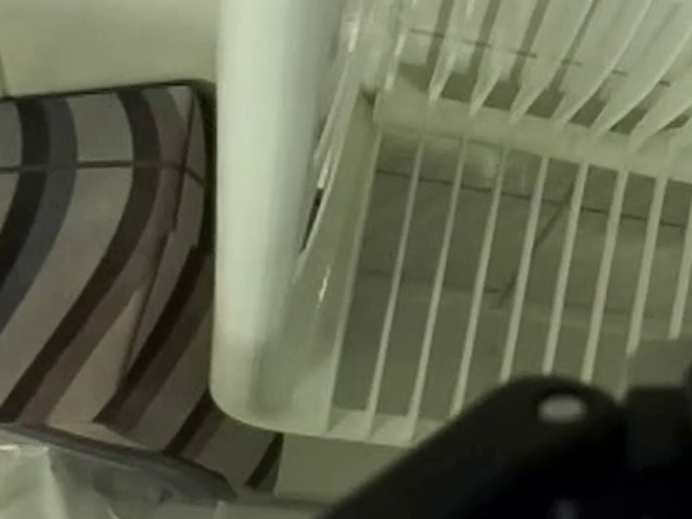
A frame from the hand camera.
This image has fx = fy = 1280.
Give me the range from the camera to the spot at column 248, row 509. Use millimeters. about 559 millimeters
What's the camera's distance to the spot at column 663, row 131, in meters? about 0.438 meters
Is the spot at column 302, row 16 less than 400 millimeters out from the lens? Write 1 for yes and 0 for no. 1
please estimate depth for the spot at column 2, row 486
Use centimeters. about 48.7 centimeters
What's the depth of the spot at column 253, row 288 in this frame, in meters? about 0.362 meters
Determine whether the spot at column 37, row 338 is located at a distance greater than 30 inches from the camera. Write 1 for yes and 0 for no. 0
